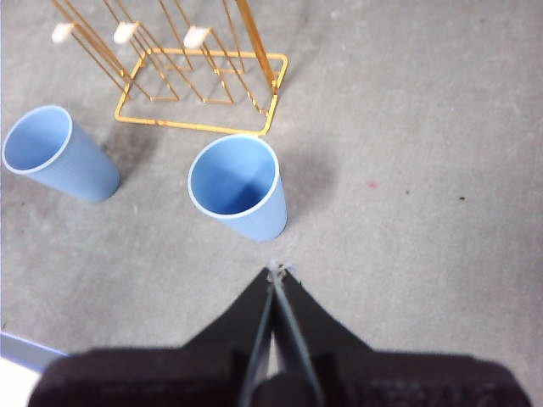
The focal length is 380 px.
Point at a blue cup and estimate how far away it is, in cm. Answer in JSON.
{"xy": [47, 148], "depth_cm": 45.1}
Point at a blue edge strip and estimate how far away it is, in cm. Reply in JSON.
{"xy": [12, 345], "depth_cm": 43.0}
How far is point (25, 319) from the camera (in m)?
0.438
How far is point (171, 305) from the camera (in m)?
0.411
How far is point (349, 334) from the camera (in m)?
0.088
